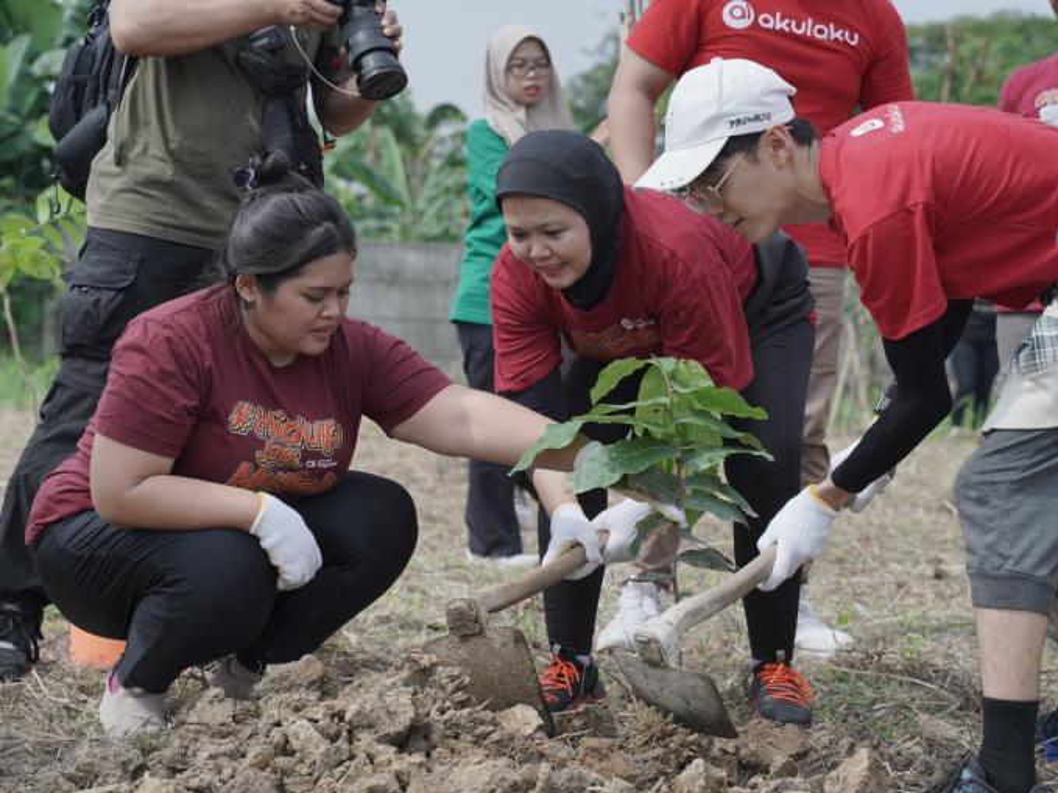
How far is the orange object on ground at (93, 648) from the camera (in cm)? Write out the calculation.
Opposite edges: (68, 635), (123, 652)
Real size ≈ 13.1 cm
Size in pixels = √((123 − 68)² + (652 − 635)²) = 58 px
Focal length ≈ 1430 px
Depth = focal length × real size / size in pixels = 1430 × 13.1 / 58 = 323.0 cm
